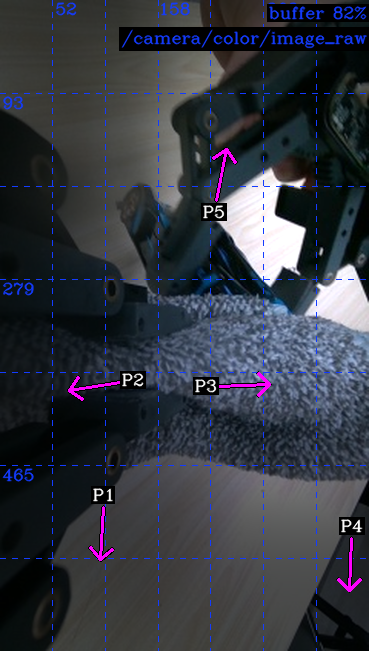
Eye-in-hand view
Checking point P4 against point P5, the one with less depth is point P5.
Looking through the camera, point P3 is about 3 in away.
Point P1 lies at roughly 9 in from the camera.
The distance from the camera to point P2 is 3 in.
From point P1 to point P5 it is 10 in.
